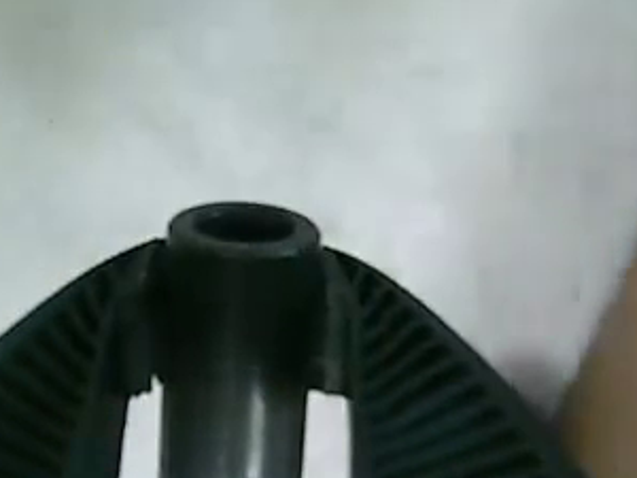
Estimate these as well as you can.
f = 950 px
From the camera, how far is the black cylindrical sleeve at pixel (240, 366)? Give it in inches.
It's 4.7 in away.
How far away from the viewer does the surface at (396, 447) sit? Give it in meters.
Its depth is about 0.094 m.
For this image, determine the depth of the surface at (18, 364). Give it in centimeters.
Depth: 10.2 cm.
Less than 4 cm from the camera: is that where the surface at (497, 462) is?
no
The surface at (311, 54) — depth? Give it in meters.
Close to 0.151 m.
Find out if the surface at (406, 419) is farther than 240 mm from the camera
no
